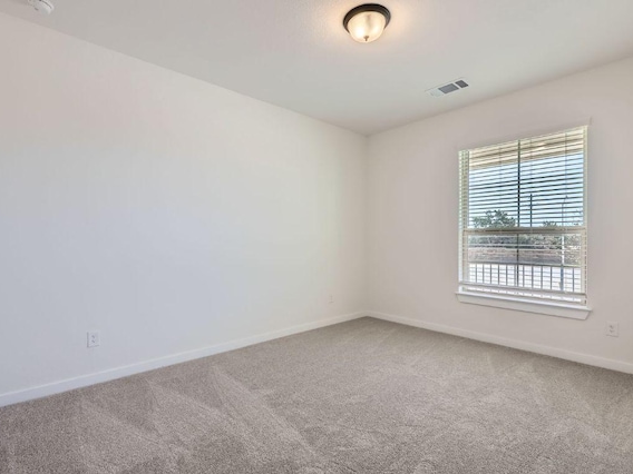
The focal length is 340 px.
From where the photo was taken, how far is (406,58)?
286cm

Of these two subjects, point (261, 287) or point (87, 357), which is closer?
point (87, 357)

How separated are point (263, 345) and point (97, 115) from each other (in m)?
2.62

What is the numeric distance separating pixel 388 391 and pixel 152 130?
2.91 m

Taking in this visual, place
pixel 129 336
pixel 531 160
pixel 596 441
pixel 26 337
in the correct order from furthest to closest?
pixel 531 160
pixel 129 336
pixel 26 337
pixel 596 441

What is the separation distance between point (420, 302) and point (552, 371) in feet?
5.30

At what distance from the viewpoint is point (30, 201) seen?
233 cm

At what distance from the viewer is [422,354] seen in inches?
131

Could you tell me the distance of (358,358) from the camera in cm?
321

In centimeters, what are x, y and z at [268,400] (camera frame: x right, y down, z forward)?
(-34, 115, 236)

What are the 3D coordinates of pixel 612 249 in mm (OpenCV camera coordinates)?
(2574, 111, 2983)

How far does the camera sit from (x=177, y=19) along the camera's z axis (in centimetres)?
233

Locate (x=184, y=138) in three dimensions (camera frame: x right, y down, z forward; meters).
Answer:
(-1.24, -0.93, 3.12)

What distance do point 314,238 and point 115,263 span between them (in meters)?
2.28

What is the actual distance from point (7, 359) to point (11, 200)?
1091 mm

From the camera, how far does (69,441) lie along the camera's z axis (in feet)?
6.08

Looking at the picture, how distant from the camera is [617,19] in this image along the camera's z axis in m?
2.38

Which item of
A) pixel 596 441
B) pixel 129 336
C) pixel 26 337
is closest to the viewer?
pixel 596 441

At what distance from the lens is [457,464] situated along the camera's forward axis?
5.57 ft

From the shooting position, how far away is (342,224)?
4.67 meters

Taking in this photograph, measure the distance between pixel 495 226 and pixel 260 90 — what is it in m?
2.92

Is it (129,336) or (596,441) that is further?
(129,336)

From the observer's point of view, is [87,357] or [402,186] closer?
[87,357]
